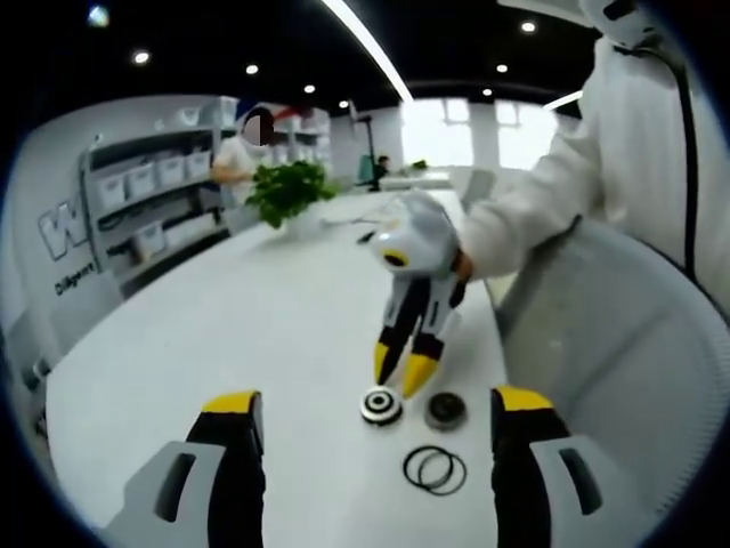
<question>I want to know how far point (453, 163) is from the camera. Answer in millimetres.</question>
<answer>4411 millimetres.</answer>
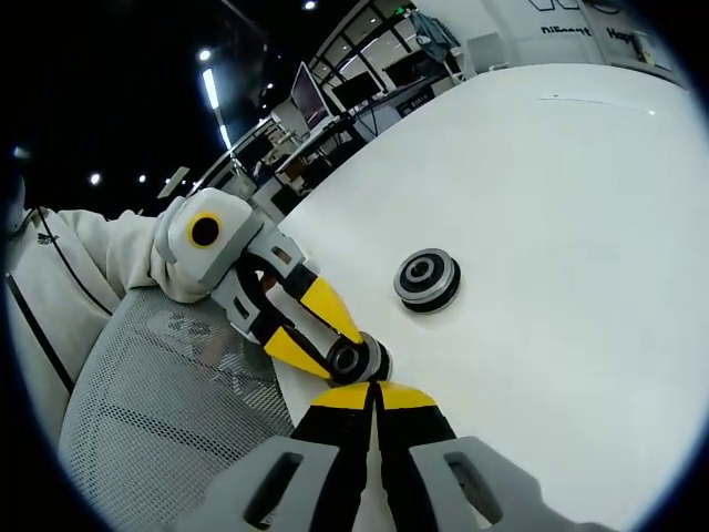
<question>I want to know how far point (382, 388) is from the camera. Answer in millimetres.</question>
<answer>98 millimetres.</answer>
